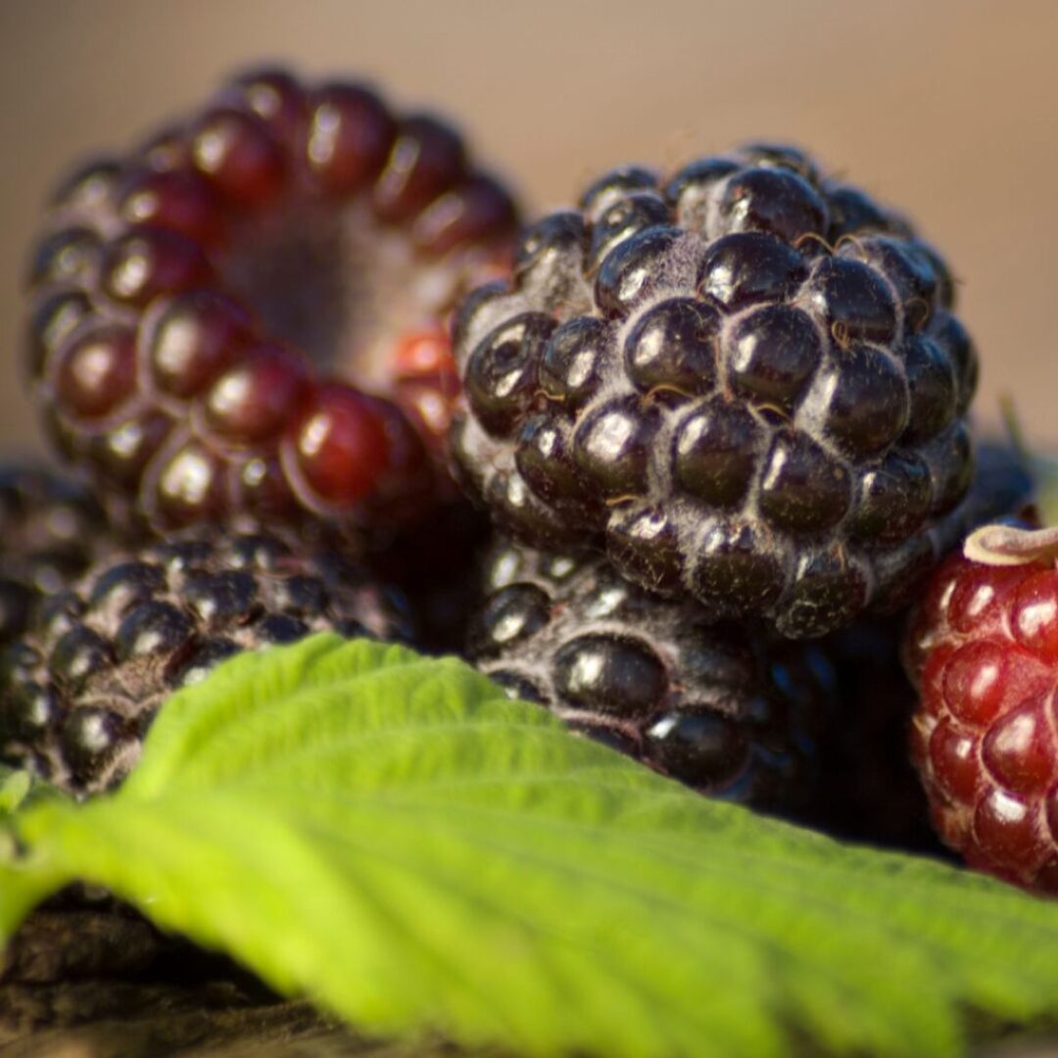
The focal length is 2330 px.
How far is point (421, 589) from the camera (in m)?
0.077
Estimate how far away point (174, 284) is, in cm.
7.5
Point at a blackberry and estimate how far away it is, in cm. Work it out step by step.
Location: (726, 391)
Opposite edges: (459, 314), (971, 462)
Apparent size = sqrt((971 - 459)^2 + (462 - 314)^2) = 533 px
Real size: about 1.4 cm
Depth = focal length * real size / apparent size = 2330 * 1.4 / 533 = 6.1 cm
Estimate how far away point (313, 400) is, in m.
0.074
